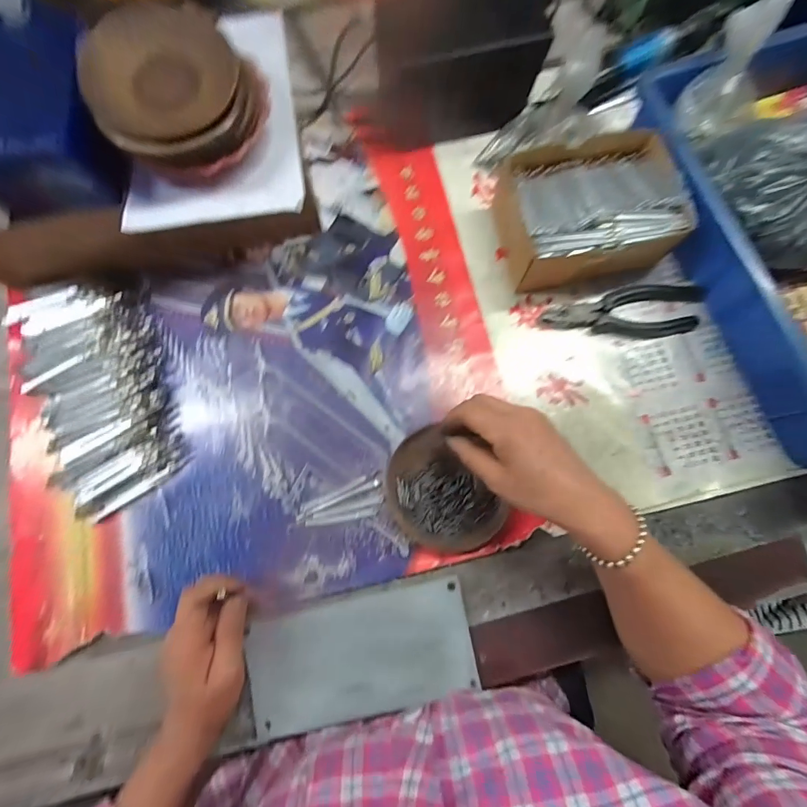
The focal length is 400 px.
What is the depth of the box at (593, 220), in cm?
41.9
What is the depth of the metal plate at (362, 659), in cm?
35.6
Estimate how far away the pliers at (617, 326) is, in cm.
42.7
